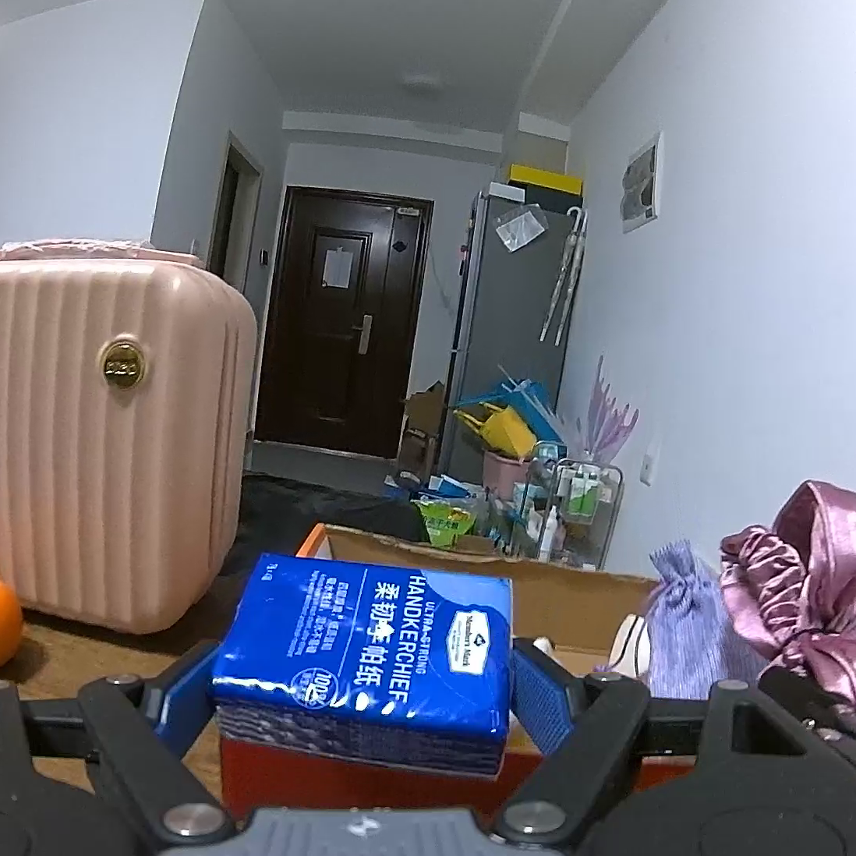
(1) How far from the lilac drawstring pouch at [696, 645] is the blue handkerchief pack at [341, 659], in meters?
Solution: 0.195 meters
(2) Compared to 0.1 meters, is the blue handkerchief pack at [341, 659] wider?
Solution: Nope
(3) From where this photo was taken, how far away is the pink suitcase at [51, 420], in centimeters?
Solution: 30.1 centimeters
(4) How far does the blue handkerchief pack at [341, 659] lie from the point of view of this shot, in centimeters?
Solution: 13.1 centimeters
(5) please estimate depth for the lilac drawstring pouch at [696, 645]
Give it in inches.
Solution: 9.3 inches
